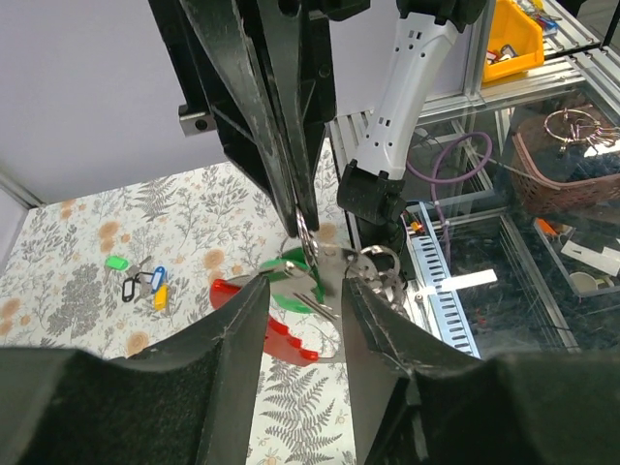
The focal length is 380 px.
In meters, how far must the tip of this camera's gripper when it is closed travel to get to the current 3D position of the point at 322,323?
0.423

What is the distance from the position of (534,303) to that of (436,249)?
153mm

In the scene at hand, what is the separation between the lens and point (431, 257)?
58.3 cm

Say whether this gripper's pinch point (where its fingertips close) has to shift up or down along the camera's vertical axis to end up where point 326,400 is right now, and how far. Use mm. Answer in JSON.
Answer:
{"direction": "down", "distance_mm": 196}

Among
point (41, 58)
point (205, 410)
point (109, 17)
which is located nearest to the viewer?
point (205, 410)

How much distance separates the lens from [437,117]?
0.763 metres

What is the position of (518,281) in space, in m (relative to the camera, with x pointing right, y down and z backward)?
(0.295, 0.063, -0.535)

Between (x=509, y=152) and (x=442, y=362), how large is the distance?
2.324 ft

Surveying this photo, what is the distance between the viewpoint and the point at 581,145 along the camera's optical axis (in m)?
0.644

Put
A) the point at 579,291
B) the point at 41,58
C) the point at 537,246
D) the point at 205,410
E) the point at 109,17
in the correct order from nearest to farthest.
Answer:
the point at 205,410
the point at 579,291
the point at 537,246
the point at 109,17
the point at 41,58

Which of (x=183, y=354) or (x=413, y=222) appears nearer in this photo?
(x=183, y=354)

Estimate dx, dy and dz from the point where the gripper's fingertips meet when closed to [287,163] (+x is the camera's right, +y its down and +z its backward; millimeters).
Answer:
(-5, -45, 16)

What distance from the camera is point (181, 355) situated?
0.233ft

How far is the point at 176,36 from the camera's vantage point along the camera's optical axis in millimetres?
157

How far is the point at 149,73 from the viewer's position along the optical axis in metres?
0.691

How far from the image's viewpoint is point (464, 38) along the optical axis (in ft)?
2.267

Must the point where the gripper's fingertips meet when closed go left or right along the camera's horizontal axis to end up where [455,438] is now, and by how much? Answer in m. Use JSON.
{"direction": "right", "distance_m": 0.021}

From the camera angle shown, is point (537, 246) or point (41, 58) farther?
point (41, 58)

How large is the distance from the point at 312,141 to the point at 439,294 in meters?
0.433

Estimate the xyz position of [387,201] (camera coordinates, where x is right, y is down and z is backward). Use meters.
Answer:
(0.101, -0.049, -0.505)

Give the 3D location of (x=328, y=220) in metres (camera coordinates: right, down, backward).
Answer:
(0.029, -0.030, -0.663)

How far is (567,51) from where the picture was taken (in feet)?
2.617

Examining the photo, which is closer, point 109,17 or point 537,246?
point 537,246

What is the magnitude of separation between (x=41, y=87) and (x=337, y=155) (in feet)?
1.862

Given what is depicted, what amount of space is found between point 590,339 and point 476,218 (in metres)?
0.228

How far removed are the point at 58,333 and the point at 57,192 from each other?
0.406 meters

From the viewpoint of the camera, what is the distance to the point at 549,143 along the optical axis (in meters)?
0.661
